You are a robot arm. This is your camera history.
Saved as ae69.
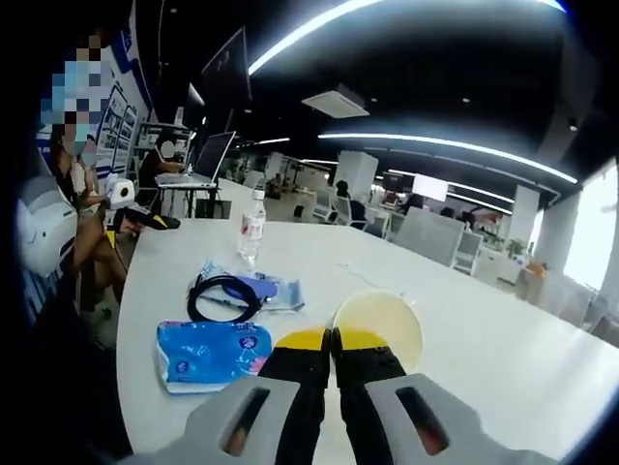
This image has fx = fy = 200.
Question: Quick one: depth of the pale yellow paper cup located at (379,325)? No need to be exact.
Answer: Around 13 centimetres.

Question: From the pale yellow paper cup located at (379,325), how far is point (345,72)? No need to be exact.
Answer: Around 341 centimetres.

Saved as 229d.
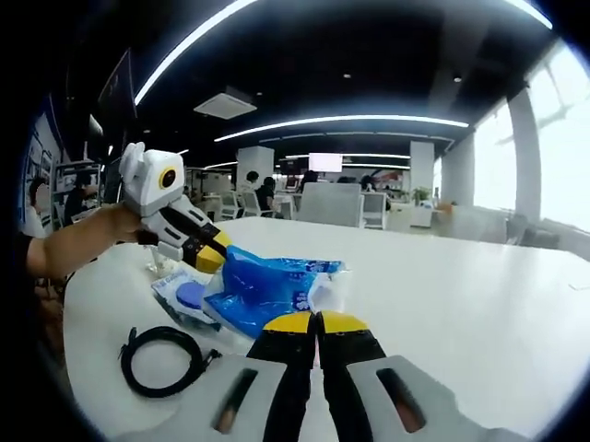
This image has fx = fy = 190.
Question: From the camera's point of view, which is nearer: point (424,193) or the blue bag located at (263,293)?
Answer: The blue bag located at (263,293).

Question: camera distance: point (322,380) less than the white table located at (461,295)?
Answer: Yes.

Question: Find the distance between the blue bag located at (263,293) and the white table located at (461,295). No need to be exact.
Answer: Around 41 centimetres.

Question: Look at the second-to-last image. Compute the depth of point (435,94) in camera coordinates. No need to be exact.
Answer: Around 227 centimetres.

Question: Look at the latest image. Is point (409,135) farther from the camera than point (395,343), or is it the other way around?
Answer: Point (409,135).

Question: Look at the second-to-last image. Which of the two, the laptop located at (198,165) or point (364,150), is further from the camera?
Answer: Point (364,150).

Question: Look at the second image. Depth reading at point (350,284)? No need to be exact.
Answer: Around 41 centimetres.

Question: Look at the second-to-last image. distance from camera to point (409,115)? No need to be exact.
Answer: Around 326 centimetres.

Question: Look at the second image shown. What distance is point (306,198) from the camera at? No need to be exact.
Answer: Around 153 centimetres.

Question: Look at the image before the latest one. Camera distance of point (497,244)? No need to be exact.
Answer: Around 366 centimetres.

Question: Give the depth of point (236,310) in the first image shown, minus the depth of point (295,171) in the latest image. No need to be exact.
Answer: -375 centimetres.

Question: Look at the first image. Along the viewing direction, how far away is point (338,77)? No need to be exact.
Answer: Around 260 centimetres.

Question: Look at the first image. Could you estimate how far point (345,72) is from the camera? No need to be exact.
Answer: Around 239 centimetres.

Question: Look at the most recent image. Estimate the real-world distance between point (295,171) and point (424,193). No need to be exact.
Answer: Around 265 centimetres.

